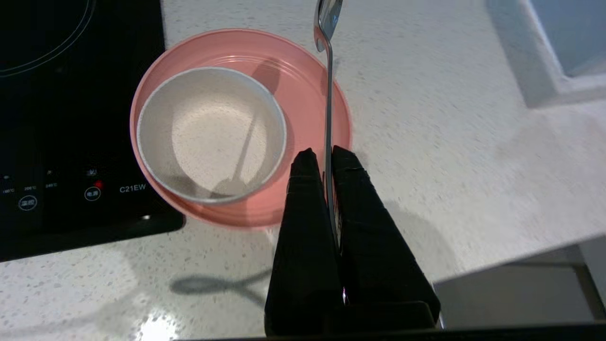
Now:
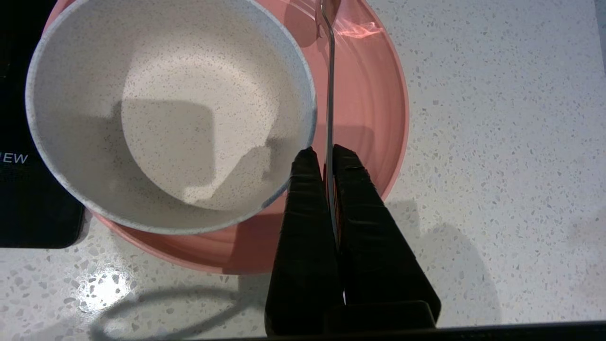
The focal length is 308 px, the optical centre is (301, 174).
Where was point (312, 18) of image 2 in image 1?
[280, 62]
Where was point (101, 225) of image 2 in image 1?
[191, 215]
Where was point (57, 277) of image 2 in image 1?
[176, 249]
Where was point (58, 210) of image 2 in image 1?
[168, 211]
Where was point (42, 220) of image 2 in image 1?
[161, 218]
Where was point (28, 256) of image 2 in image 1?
[158, 241]
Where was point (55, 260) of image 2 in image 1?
[172, 240]
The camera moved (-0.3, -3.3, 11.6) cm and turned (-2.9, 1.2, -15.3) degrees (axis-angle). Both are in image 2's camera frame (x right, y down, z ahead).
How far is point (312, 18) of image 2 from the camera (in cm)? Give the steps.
Same point in image 1: (280, 62)
Lens distortion: small
With the camera's turn undone = (280, 62) rotated by (2.9, -1.2, 15.3) degrees = (306, 42)
Disparity in y = 42 − 18 = 24 px
Pixels from centre = 42 − 174 = -132 px
Depth = (focal length × move down − pixels from centre × move ahead) ÷ disparity = (308 × (-3.3) − (-132) × 11.6) ÷ 24 = (-1016.4 − (-1531.2)) ÷ 24 = 514.8 ÷ 24 = 21.4 cm
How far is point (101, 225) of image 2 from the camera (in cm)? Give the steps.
Same point in image 1: (191, 215)
Lens distortion: small
With the camera's turn undone = (191, 215) rotated by (2.9, -1.2, 15.3) degrees = (179, 168)
Disparity in x = 179 − 101 = 78 px
Pixels from centre = 179 − 301 = -122 px
Depth = (focal length × move right − pixels from centre × move ahead) ÷ disparity = (308 × (-0.3) − (-122) × 11.6) ÷ 78 = (-92.4 − (-1415.2)) ÷ 78 = 1322.8 ÷ 78 = 17.0 cm
